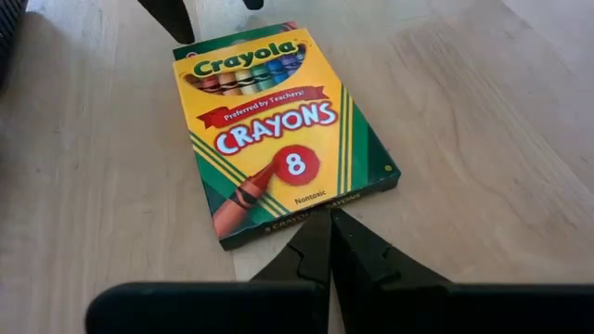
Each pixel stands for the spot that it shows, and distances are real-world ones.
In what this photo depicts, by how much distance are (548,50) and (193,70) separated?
19.2 cm

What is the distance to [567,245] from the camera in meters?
0.109

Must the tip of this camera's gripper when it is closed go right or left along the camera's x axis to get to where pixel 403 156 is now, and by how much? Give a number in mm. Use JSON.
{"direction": "right", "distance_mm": 35}

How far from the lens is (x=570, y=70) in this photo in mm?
157

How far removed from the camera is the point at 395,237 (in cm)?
11.1

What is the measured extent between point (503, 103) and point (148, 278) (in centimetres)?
17.4

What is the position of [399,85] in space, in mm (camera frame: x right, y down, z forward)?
(52, -42, 153)

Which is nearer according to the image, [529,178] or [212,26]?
[529,178]

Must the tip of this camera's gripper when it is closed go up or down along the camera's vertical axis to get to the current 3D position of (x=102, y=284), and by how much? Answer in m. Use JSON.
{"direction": "down", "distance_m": 0.022}

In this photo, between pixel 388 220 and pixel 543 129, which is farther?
pixel 543 129

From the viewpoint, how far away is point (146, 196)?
0.121 m

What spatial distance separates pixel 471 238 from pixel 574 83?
0.369ft

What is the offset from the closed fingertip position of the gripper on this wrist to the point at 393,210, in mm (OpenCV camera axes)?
(26, -2, 8)

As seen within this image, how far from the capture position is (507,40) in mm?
172

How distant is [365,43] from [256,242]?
0.420 feet

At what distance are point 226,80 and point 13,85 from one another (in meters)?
0.119

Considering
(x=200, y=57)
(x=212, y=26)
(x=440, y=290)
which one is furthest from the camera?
(x=212, y=26)

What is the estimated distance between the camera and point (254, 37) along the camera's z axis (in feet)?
0.506

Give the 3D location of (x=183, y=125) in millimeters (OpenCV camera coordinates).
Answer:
(-54, -20, 139)

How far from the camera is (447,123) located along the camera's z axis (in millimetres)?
139

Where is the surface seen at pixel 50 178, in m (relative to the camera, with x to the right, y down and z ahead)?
(-0.106, 0.004, 0.127)

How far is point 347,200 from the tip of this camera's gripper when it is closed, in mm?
13

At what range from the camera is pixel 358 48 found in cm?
16.9

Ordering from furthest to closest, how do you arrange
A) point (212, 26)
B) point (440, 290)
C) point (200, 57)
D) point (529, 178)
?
1. point (212, 26)
2. point (200, 57)
3. point (529, 178)
4. point (440, 290)

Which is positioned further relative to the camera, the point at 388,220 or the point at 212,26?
the point at 212,26

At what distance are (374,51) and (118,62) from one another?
5.64 inches

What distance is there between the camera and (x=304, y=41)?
0.502 ft
